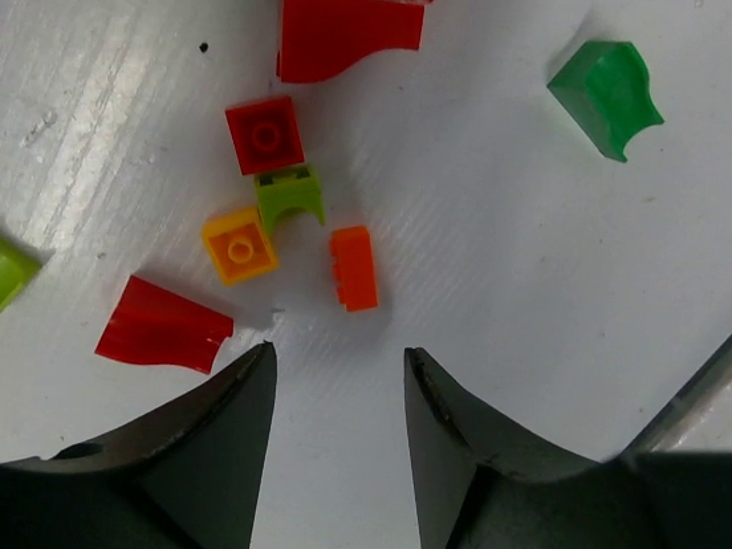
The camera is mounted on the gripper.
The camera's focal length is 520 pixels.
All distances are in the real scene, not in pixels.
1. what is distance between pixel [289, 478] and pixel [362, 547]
0.053 m.
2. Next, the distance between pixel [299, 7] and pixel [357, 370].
0.109 m.
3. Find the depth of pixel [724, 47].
0.155 m.
